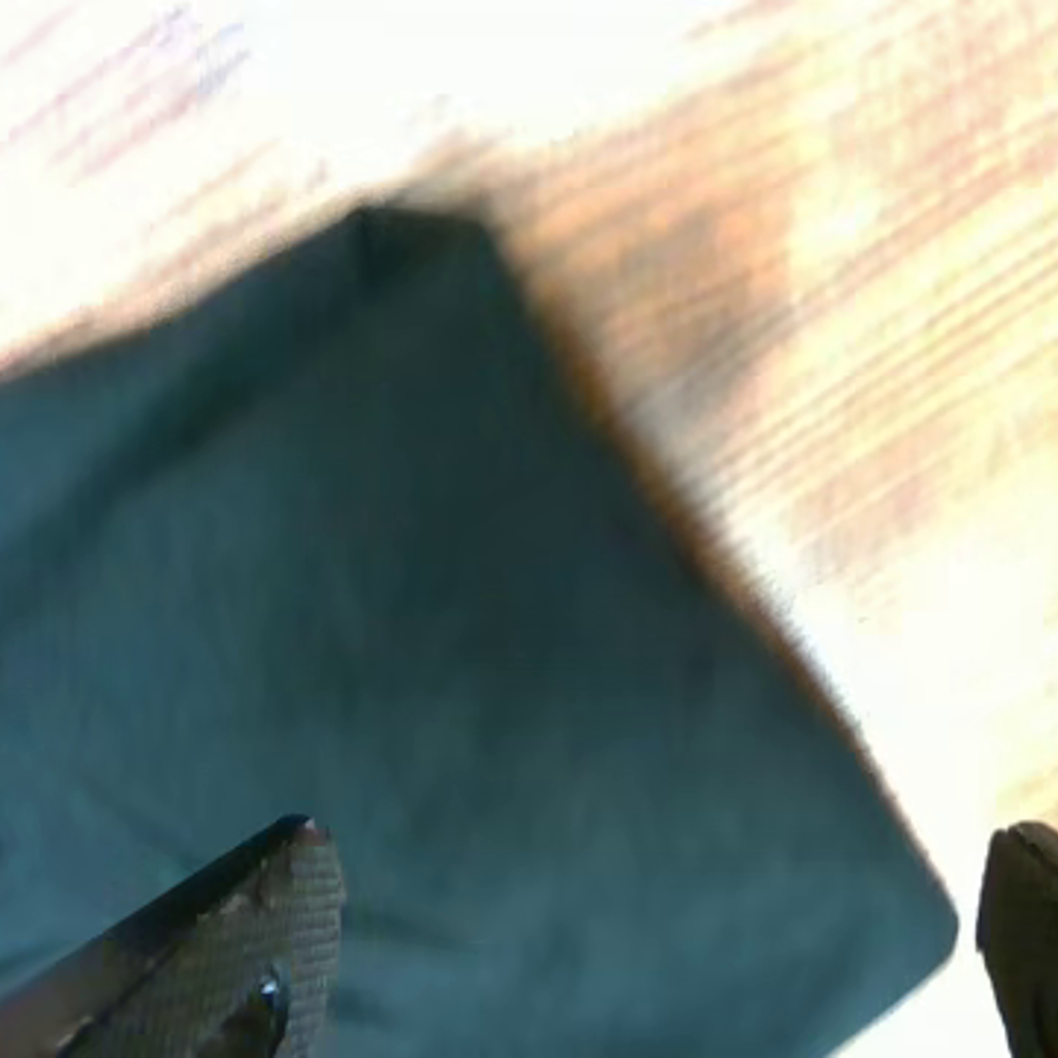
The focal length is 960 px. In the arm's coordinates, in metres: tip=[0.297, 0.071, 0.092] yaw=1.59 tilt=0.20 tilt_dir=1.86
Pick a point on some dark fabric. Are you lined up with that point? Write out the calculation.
Dark fabric: at (251, 574)
Where the gripper would land: (564, 523)
Offset right in the picture ≈ -0.059 m
Offset up in the picture ≈ -0.007 m
Picture right, in the arm's axes = (cos(yaw), sin(yaw)) = (cos(1.59), sin(1.59)) = (-0.019, 1.000)
Picture up, in the arm's axes = (-sin(yaw), cos(yaw)) = (-1.000, -0.019)
Move = offset right × picture right + offset up × picture up = -0.059 × (-0.019, 1.000) + (-0.007) × (-1.000, -0.019) = (0.008, -0.059) m
Target = tip + move = (0.297, 0.071) + (0.008, -0.059) = (0.305, 0.012) m
Distance to move = √(0.008² + (-0.059)²) = 0.060 m
Lined up (within 0.02 m)? 0.060 ≥ 0.02, so no
